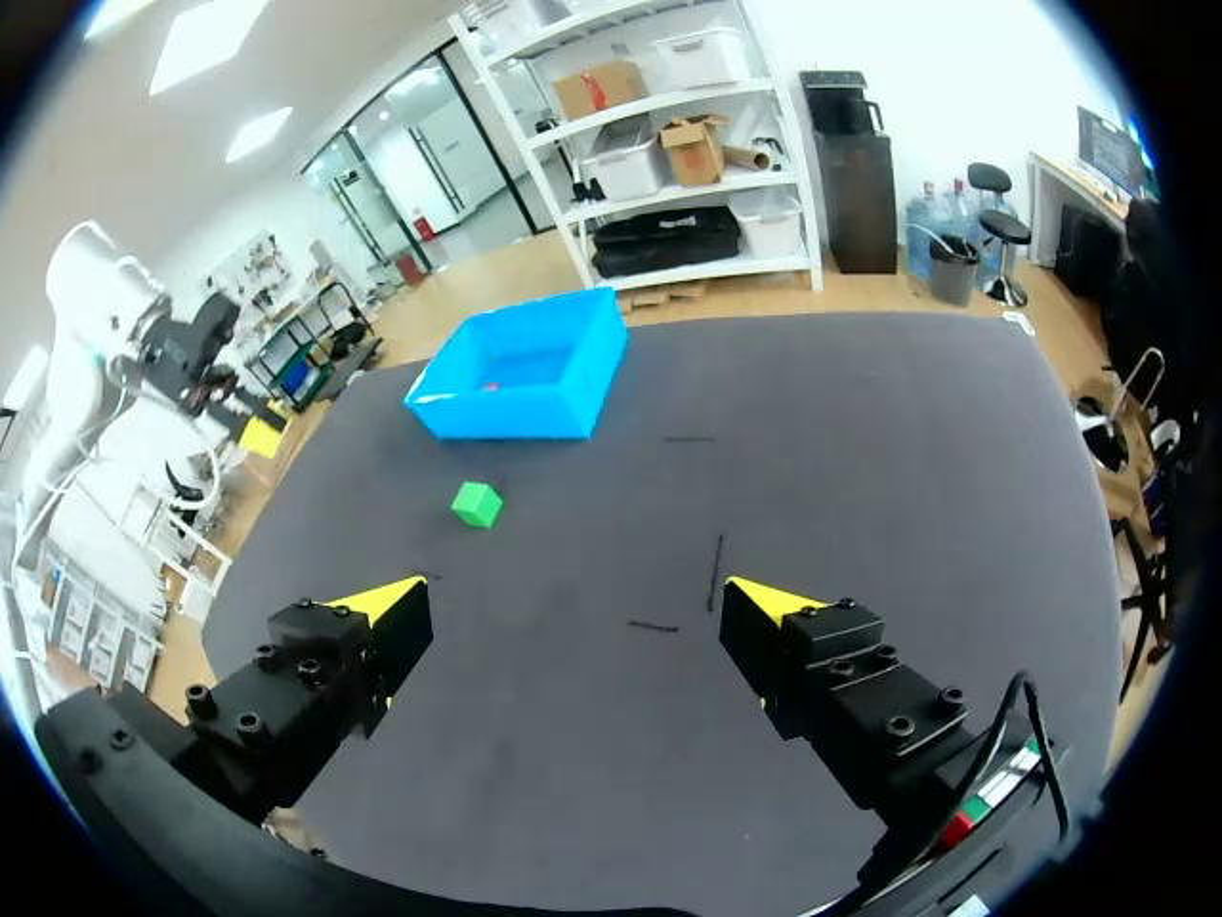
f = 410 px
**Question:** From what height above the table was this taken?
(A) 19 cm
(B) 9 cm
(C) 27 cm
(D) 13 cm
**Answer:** C

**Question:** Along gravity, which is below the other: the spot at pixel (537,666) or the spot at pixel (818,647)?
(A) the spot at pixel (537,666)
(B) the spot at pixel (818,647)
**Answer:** A

